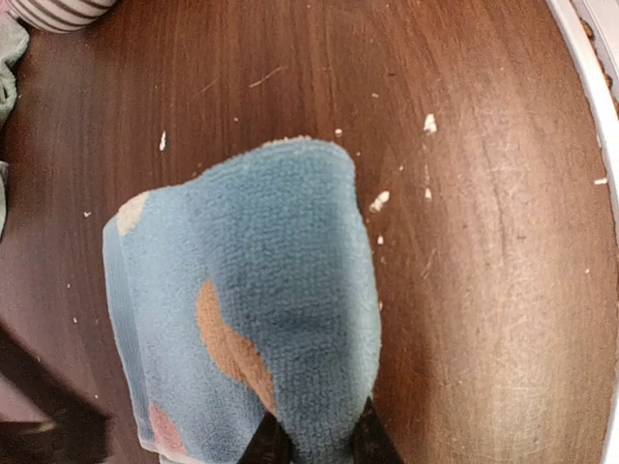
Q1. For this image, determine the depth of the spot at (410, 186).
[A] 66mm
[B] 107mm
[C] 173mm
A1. B

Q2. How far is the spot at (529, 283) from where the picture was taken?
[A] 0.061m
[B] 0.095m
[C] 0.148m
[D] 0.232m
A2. B

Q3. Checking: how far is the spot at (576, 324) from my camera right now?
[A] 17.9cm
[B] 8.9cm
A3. B

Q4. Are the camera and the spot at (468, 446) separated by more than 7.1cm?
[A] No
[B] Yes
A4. B

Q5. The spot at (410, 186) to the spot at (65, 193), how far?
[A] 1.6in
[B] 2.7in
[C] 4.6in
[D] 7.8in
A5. D

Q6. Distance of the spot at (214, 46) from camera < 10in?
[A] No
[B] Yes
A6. B

